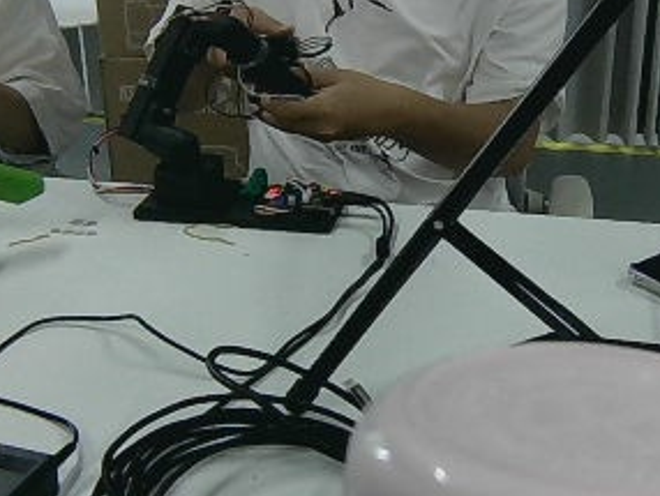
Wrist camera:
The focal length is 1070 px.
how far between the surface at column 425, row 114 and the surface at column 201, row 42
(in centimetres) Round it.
~32 cm
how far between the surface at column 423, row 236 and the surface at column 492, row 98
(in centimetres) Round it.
~80 cm
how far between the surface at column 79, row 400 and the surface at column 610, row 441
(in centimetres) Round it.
~73 cm
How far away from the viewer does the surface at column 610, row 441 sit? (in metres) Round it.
~0.11 m
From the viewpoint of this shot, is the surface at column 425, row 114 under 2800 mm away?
yes
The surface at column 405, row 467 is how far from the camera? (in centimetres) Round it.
~11 cm
